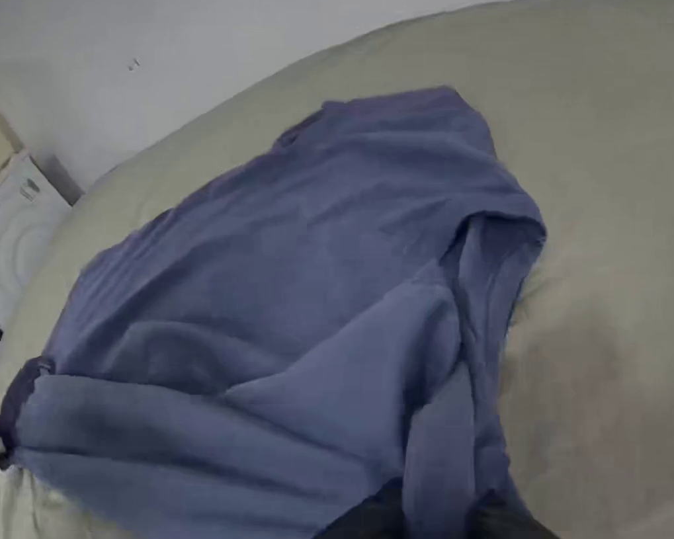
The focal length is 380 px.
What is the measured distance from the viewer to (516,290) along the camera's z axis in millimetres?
176

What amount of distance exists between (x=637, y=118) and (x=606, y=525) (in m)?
0.287

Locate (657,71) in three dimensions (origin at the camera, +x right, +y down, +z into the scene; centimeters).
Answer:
(29.0, -21.4, 24.4)

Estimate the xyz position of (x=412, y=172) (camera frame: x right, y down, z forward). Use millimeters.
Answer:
(52, -72, 267)

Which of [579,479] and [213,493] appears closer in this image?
[579,479]

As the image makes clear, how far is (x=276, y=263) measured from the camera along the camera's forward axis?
0.928 feet

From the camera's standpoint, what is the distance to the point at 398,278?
21.8cm

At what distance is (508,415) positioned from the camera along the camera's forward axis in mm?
141

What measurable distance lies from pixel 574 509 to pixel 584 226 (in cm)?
15.3

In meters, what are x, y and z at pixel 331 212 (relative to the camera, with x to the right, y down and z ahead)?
(-0.005, -0.043, 0.288)

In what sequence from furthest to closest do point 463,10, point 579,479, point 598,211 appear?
point 463,10, point 598,211, point 579,479

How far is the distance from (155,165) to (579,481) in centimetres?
95.9

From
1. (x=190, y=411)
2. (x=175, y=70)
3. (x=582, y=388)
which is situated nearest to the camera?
(x=582, y=388)

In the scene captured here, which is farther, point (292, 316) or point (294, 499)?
point (292, 316)

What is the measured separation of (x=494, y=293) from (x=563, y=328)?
0.127 feet

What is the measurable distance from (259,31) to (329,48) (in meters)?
0.213

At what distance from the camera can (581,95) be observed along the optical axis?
264 millimetres

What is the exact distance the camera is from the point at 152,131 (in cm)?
120.4

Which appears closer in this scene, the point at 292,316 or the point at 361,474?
the point at 361,474

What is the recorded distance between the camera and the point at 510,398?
0.145 m

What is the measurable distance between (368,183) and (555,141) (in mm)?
145

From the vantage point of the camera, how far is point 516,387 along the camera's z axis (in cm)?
14.7

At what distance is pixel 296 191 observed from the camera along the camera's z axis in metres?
0.329
